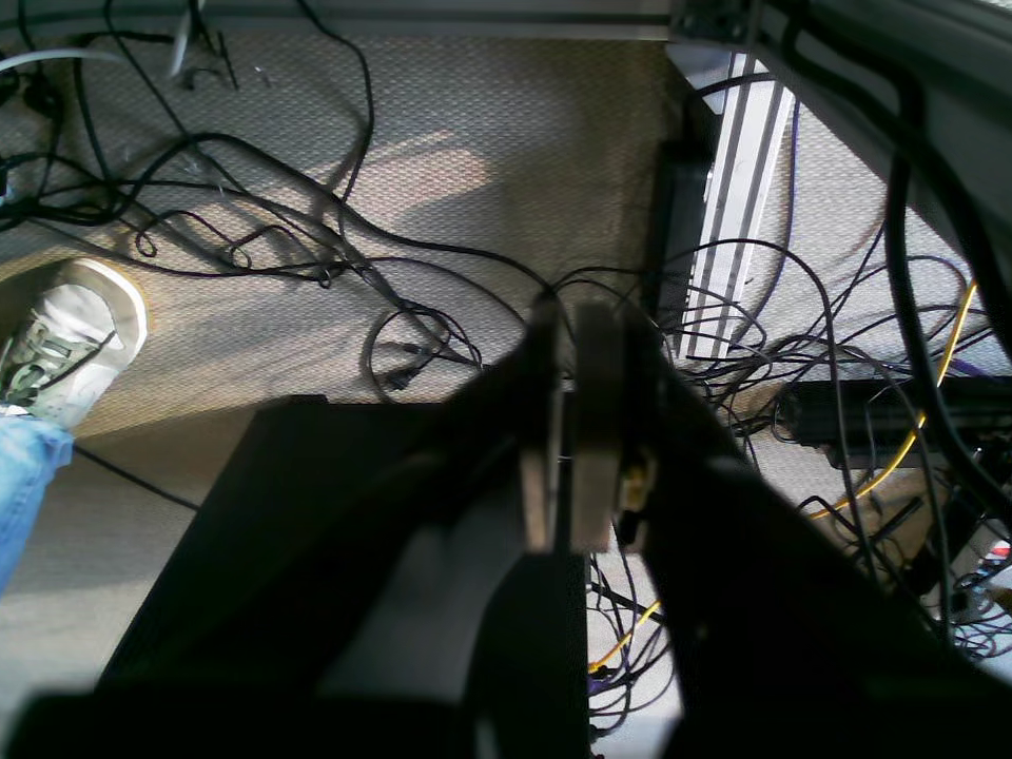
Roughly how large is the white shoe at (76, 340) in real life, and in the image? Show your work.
Physical span: about 18.9 cm
Edges: (28, 413), (121, 275)
Apparent span = sqrt((121 - 28)^2 + (413 - 275)^2) = 166 px
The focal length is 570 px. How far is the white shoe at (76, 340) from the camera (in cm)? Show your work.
Depth = focal length * physical span / apparent span = 570 * 18.9 / 166 = 64.9 cm
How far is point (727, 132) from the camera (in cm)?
52.7
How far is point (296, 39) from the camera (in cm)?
52.9
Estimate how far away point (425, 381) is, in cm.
78.4
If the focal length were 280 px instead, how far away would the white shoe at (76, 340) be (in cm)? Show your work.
Depth = focal length * physical span / apparent span = 280 * 18.9 / 166 = 31.9 cm
